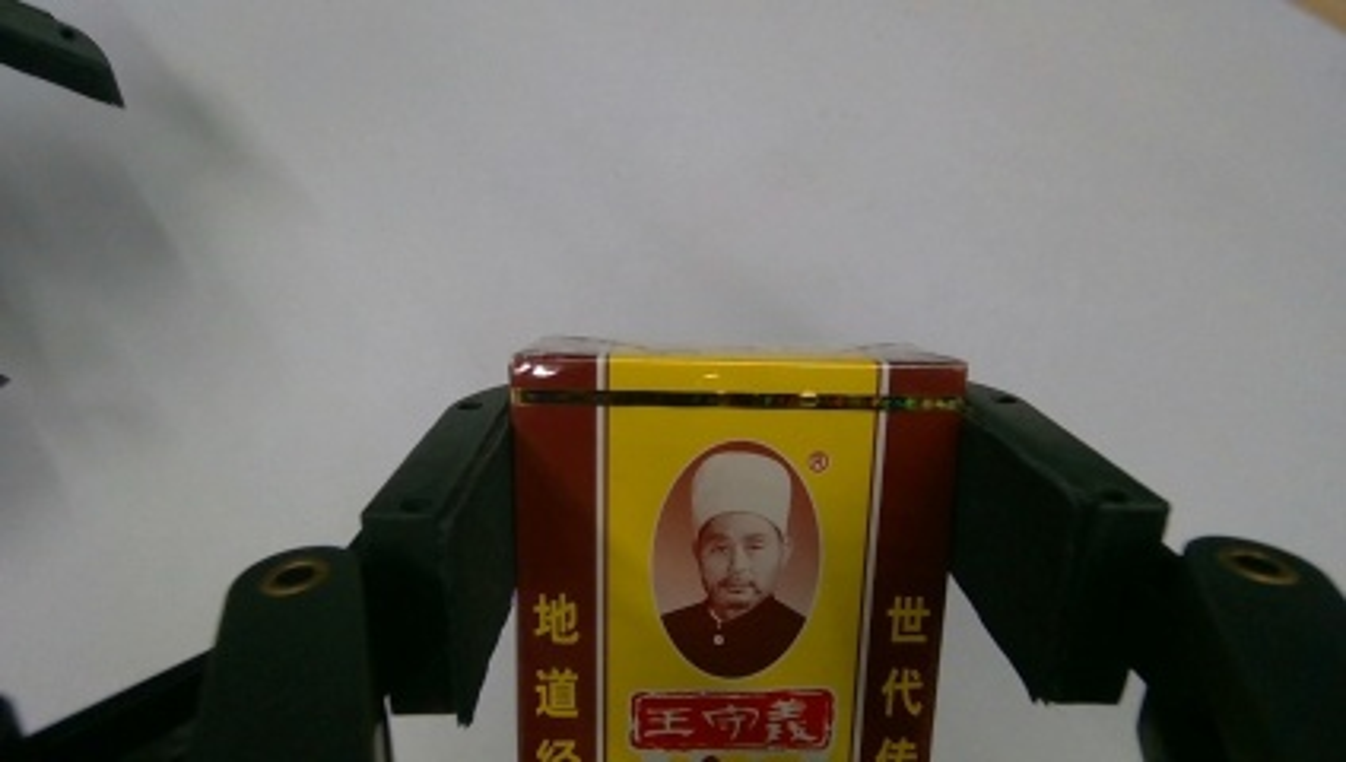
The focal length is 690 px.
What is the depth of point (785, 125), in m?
0.250
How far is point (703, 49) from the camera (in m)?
0.265
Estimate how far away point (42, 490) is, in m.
0.198
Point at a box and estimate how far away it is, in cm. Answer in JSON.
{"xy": [734, 471], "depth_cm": 8.8}
